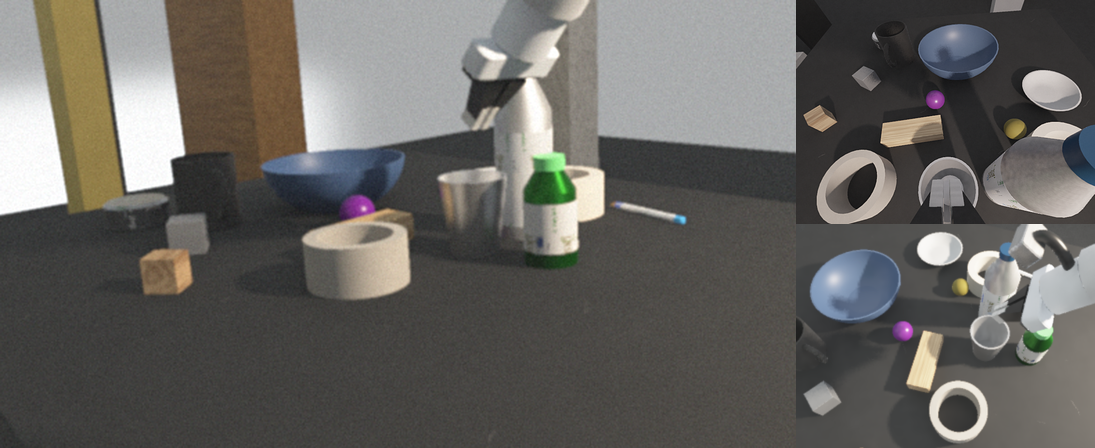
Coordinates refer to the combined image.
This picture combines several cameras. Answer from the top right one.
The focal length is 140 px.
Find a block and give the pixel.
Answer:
(912, 131)

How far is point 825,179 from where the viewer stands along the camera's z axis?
213 millimetres

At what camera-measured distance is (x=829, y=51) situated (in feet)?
1.559

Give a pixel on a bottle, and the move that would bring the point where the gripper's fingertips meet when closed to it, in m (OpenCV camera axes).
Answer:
[1045,174], offset (0.066, -0.025, -0.025)

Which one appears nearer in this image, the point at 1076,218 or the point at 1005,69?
the point at 1076,218

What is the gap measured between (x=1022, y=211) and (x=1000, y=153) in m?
0.093

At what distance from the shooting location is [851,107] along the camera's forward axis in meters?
0.343

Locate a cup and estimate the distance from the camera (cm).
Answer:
(946, 173), 23.4 cm

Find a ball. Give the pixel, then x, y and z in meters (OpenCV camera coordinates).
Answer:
(1015, 128), at (0.125, 0.030, 0.247)

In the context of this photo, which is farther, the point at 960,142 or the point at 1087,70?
the point at 1087,70

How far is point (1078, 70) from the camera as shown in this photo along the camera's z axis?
35.8 centimetres

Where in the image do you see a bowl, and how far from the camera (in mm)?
(1051, 90), 326 mm

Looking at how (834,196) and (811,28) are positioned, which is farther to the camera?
(811,28)

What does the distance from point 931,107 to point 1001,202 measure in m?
0.205

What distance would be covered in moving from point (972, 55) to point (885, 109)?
28.4cm

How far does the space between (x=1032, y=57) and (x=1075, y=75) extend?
0.113 m

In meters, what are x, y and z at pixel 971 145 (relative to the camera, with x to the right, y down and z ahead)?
(0.052, 0.067, 0.274)

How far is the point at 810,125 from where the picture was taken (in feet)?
0.938

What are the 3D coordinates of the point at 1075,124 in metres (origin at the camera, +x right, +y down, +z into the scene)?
(0.267, 0.026, 0.283)

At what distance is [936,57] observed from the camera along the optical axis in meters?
0.401

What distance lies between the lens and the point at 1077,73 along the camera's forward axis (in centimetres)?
35.4

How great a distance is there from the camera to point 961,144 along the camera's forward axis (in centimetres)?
27.6
